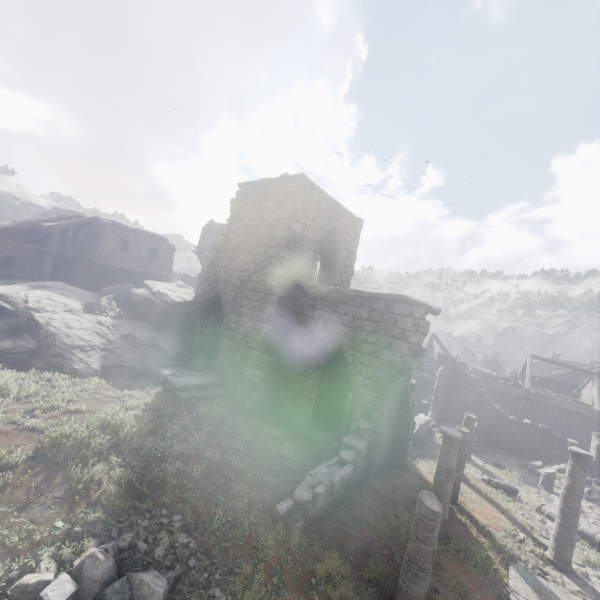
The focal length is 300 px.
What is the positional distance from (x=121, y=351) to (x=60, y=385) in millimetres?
3583

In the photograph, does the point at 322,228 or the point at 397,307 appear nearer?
the point at 397,307

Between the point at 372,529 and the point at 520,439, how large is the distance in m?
18.5

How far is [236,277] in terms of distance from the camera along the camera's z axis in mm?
14578

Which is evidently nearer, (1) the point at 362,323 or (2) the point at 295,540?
(2) the point at 295,540

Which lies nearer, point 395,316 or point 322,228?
point 395,316

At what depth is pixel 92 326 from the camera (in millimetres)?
13477

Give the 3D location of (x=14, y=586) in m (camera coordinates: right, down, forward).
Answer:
(-4.23, 4.25, 4.45)

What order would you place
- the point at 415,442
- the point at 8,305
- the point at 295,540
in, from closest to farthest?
1. the point at 295,540
2. the point at 8,305
3. the point at 415,442

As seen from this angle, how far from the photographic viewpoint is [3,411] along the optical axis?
7.69 metres

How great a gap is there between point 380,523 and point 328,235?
12.1 m

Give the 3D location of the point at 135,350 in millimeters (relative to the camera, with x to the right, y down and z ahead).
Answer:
(-7721, 2354, 14078)

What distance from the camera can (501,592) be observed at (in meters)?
8.27

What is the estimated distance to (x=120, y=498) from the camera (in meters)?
6.47

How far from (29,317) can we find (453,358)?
85.3 feet

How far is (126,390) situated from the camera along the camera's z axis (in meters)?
10.7

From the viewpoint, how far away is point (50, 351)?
11.4 meters

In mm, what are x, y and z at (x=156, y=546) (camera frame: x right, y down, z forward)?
(-2848, 4871, 5938)

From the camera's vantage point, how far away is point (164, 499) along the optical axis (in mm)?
6758

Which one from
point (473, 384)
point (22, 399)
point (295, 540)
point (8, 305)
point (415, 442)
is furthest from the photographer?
point (473, 384)

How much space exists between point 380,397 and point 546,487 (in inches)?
517

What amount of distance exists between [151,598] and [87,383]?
7572 mm

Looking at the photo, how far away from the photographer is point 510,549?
10141 millimetres
